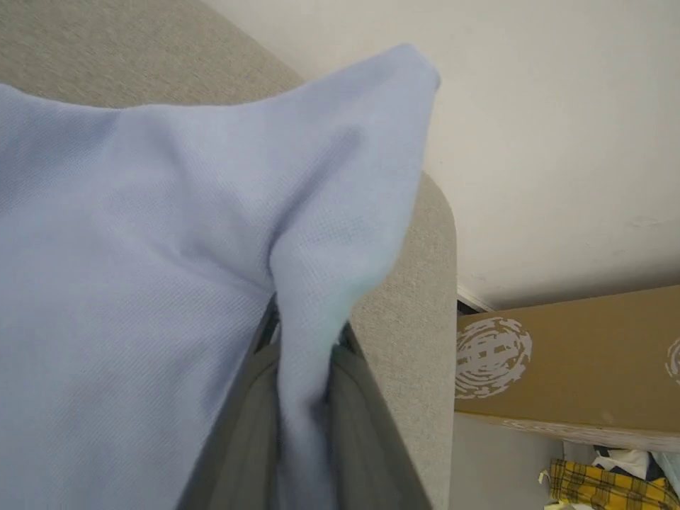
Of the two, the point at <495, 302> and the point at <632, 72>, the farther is the point at <495, 302>.
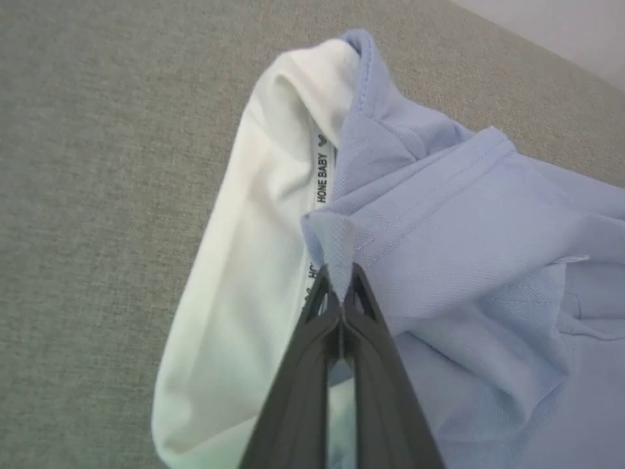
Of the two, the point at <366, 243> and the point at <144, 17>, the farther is the point at <144, 17>.
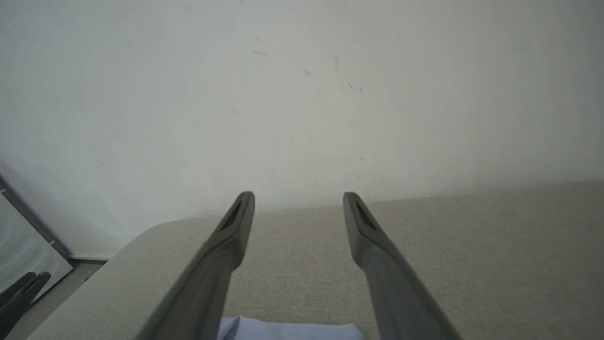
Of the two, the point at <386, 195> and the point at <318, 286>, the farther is the point at <386, 195>.
